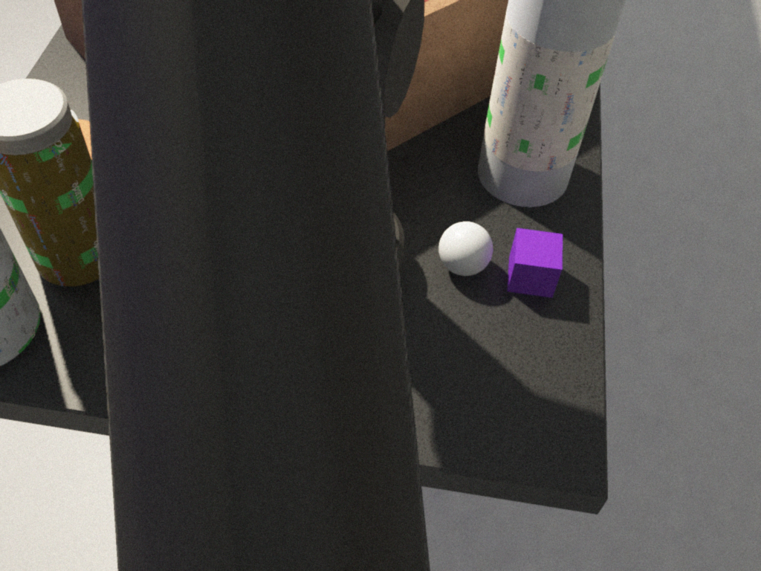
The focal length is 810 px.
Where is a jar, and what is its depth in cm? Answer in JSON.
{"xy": [48, 181], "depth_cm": 50.2}
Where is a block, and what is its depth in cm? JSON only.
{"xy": [535, 262], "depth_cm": 57.5}
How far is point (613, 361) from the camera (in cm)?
140.5
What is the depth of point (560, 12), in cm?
51.3
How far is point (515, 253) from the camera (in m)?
0.580
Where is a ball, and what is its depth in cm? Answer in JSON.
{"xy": [465, 248], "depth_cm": 57.9}
